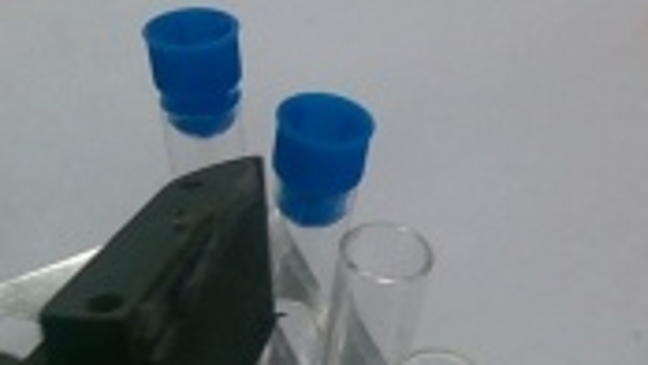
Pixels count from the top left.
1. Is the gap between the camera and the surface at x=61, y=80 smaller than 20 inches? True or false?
True
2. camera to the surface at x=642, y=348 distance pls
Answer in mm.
The camera is 254 millimeters from the surface at x=642, y=348.
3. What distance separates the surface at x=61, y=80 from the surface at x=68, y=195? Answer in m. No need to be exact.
It's about 0.07 meters.
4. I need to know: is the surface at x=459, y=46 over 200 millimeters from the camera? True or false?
True
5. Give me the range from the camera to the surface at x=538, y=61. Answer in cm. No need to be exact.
I'd estimate 38 centimeters.
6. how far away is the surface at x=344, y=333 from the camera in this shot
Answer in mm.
Maybe 132 millimeters.
